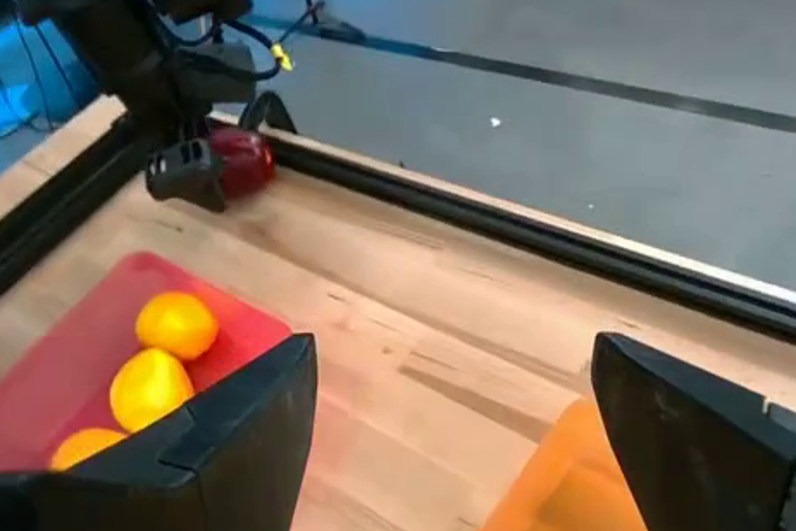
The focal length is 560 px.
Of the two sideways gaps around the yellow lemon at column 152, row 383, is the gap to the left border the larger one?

No

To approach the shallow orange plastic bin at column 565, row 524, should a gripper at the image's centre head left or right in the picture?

Right

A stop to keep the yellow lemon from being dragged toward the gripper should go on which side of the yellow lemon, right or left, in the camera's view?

Right

